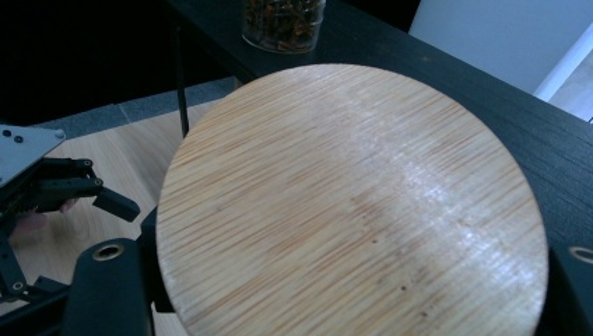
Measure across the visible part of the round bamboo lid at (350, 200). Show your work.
Actual span ≈ 8.6 cm
Endpoints: (160, 200), (534, 200)
Apparent span = 534 − 160 = 374 px
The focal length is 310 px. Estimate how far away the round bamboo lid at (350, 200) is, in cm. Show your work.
Depth = focal length × actual span ÷ apparent span = 310 × 8.6 ÷ 374 = 7.1 cm
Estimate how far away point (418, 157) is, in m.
0.075
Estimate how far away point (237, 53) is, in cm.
22.6
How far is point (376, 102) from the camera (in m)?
0.084
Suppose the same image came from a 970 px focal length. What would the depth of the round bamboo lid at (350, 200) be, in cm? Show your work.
Depth = focal length × actual span ÷ apparent span = 970 × 8.6 ÷ 374 = 22.3 cm
